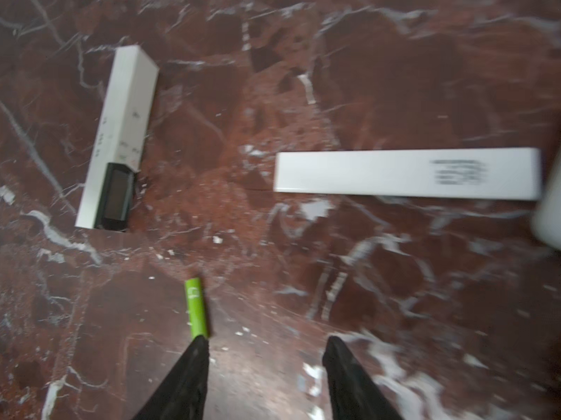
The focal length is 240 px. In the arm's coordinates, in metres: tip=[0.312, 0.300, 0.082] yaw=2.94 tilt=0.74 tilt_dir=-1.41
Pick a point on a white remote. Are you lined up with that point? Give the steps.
White remote: pixel (118, 145)
Spot straight below the gripper: (292, 313)
Gap right in the picture ≈ -0.138 m
Gap up in the picture ≈ 0.122 m
Picture right, in the arm's axes = (cos(yaw), sin(yaw)) = (cos(2.94), sin(2.94)) = (-0.980, 0.200)
Picture up, in the arm's axes = (-sin(yaw), cos(yaw)) = (-0.200, -0.980)
Move = gap right · picture right + gap up · picture up = -0.138 · (-0.980, 0.200) + 0.122 · (-0.200, -0.980) = (0.111, -0.147) m
New position = tip + move = (0.312, 0.300) + (0.111, -0.147) = (0.423, 0.153) m
Length of the move = √(0.111² + (-0.147)²) = 0.184 m
Lined up (within 0.02 m)? 0.184 ≥ 0.02, so no
